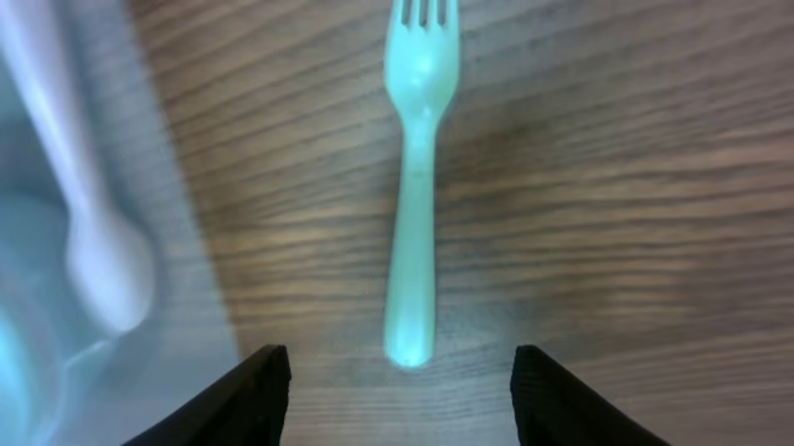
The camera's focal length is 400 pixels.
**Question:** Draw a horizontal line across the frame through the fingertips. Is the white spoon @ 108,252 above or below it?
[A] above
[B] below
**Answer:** A

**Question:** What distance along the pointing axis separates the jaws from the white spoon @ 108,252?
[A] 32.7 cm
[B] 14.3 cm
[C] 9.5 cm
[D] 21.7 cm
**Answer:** C

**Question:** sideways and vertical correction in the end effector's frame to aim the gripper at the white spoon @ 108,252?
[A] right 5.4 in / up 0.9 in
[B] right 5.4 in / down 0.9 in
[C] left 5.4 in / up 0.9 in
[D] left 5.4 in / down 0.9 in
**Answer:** D

